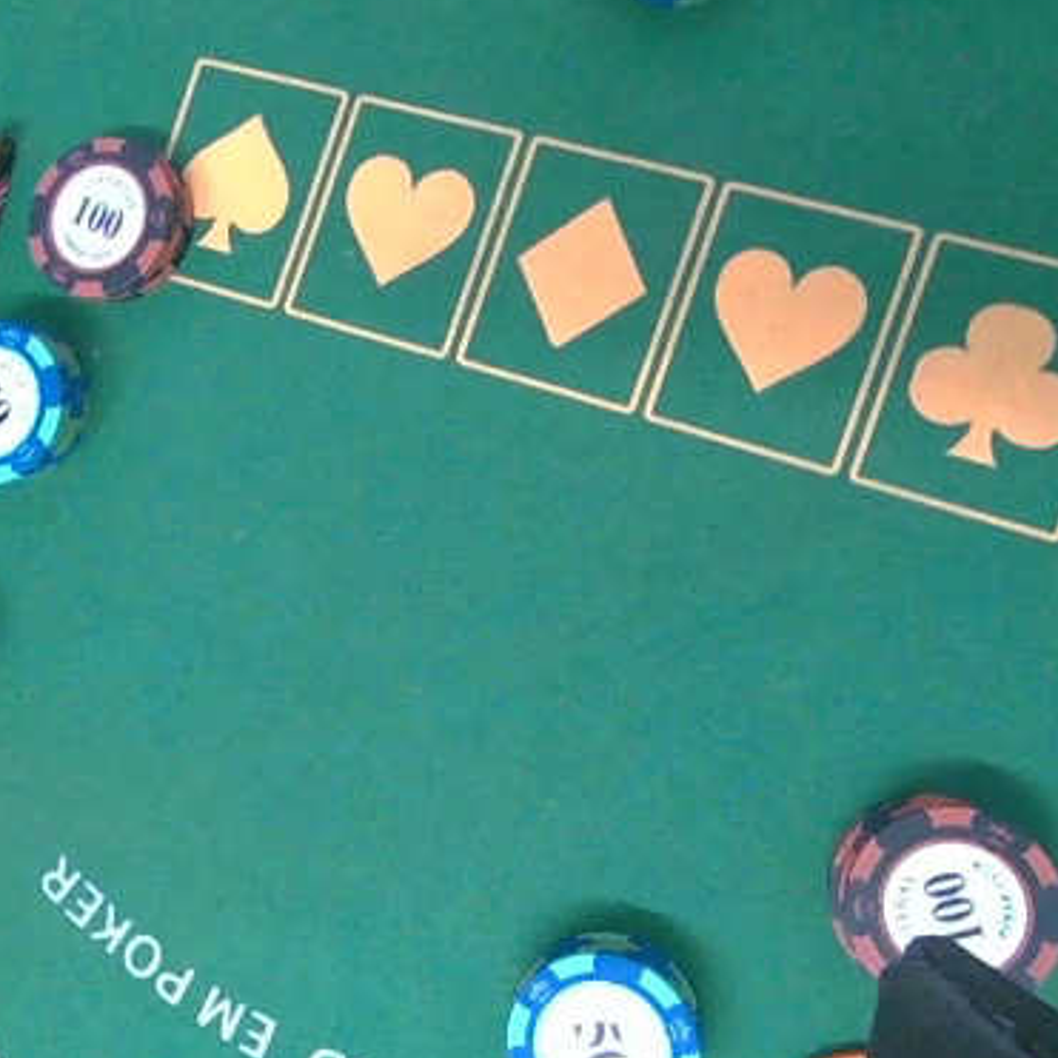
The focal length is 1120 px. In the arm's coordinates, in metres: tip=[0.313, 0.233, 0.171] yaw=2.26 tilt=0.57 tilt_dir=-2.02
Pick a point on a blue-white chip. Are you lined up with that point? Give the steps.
Blue-white chip: pixel (603, 1033)
Going straight down, the gripper lands at: (625, 788)
Gap right in the image ≈ -0.003 m
Gap up in the image ≈ -0.049 m
Image right, in the arm's axes = (cos(yaw), sin(yaw)) = (cos(2.26), sin(2.26)) = (-0.636, 0.772)
Image up, in the arm's axes = (-sin(yaw), cos(yaw)) = (-0.772, -0.636)
Move = gap right × image right + gap up × image up = -0.003 × (-0.636, 0.772) + (-0.049) × (-0.772, -0.636) = (0.040, 0.029) m
Target = tip + move = (0.313, 0.233) + (0.040, 0.029) = (0.353, 0.262) m
Length of the move = √(0.040² + 0.029²) = 0.049 m
Lined up (within 0.02 m)? 0.049 ≥ 0.02, so no
